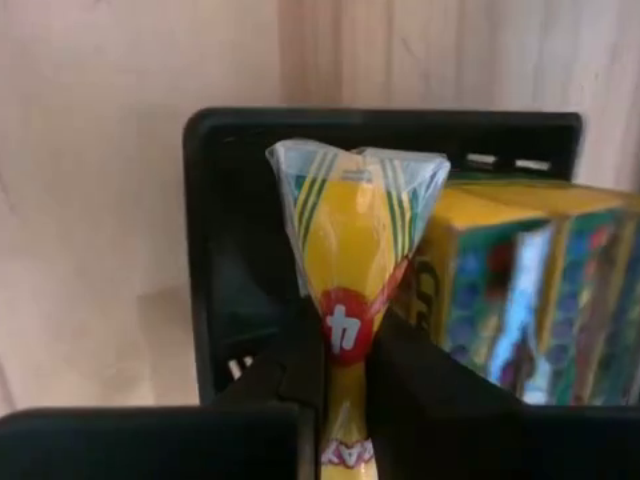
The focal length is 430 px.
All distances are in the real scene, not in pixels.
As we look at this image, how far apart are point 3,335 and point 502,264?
0.509 ft

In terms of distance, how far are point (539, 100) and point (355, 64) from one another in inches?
4.55

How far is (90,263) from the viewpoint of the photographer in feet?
0.478

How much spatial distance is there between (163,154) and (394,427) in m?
0.117

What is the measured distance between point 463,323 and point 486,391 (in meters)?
0.043

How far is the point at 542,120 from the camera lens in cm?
16.2

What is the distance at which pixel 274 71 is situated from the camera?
6.24 inches

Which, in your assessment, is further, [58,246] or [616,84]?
[616,84]

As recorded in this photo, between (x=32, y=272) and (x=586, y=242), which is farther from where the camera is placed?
(x=32, y=272)

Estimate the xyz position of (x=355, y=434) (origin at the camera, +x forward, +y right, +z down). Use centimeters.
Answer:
(8.4, 0.7, 3.8)

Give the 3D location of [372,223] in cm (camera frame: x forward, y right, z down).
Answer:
(7.8, 0.9, -0.3)

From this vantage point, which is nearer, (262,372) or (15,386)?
(262,372)

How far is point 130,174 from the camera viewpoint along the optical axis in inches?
5.68

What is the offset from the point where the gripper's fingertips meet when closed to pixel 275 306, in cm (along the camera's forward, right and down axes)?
(5.9, -2.4, 0.6)

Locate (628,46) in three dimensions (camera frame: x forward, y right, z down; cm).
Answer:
(25.4, 17.7, -11.1)

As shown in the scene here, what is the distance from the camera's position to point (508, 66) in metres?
0.213

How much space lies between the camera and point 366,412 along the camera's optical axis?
0.086 meters

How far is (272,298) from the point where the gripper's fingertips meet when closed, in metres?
0.063

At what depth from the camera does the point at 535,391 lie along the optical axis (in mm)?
120

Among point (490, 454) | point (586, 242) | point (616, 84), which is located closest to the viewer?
point (490, 454)

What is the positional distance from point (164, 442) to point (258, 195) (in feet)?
0.404

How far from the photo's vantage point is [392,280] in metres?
0.080

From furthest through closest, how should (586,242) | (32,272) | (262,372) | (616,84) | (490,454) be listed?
(616,84)
(32,272)
(586,242)
(262,372)
(490,454)

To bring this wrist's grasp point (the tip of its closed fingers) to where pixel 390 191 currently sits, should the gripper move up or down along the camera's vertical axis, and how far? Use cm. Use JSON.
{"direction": "up", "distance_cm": 2.8}

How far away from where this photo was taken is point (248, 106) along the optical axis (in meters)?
0.157

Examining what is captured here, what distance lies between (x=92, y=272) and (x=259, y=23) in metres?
0.105

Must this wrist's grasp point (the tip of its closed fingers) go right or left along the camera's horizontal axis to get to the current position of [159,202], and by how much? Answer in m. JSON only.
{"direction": "left", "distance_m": 0.063}
